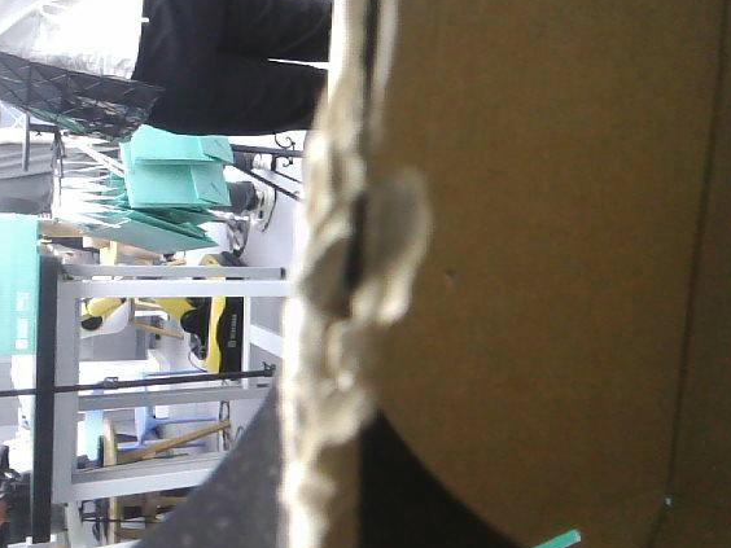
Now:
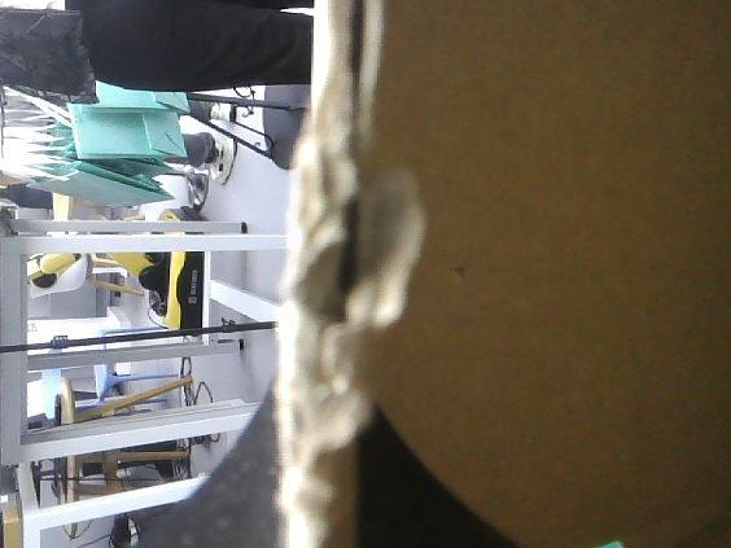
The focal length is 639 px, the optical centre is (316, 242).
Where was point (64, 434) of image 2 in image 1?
[110, 474]
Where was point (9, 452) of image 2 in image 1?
[60, 491]
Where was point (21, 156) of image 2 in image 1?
[76, 204]
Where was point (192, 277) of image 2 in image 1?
[232, 322]
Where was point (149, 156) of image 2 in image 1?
[195, 204]
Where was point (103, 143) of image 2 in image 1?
[153, 193]
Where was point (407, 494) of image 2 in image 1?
on the gripper
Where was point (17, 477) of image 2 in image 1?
[66, 516]
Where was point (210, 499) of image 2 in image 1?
on the gripper
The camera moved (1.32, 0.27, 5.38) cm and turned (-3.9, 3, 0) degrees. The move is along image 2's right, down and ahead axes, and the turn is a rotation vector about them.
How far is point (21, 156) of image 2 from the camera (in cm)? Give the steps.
In image 1: (76, 204)
Lens distortion: small
Without the rotation = (76, 204) rotated by (3.9, -3, 0) degrees = (35, 159)
Disparity in x = 35 - 21 = 14 px
Pixels from centre = 35 - 316 = -281 px
Depth = (focal length × move right - pixels from centre × move ahead) / disparity = (639 × 1.32 - (-281) × 5.38) / 14 = (843.48 - (-1511.78)) / 14 = 2355.26 / 14 = 168.2 cm
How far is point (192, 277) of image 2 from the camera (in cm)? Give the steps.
In image 1: (232, 322)
Lens distortion: small
Without the rotation = (232, 322) rotated by (3.9, -3, 0) degrees = (198, 279)
Disparity in x = 198 - 192 = 6 px, too small to triangulate
Estimated depth ≈ 247.4 cm
